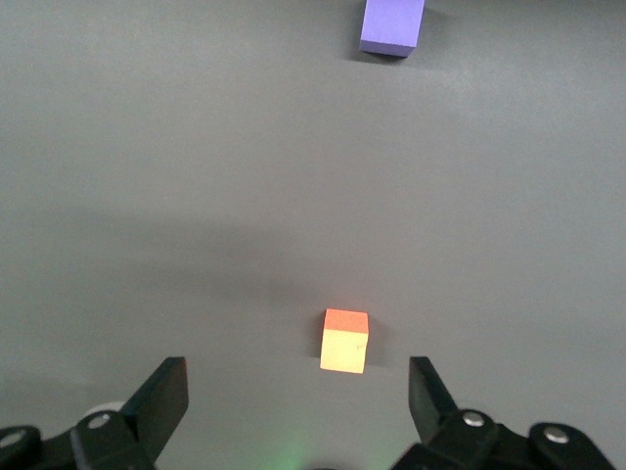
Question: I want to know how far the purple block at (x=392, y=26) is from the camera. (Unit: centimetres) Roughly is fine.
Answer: 41 cm

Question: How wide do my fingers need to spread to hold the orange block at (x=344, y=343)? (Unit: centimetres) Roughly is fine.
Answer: 6 cm

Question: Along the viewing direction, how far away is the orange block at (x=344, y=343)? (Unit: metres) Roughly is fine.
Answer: 0.51 m

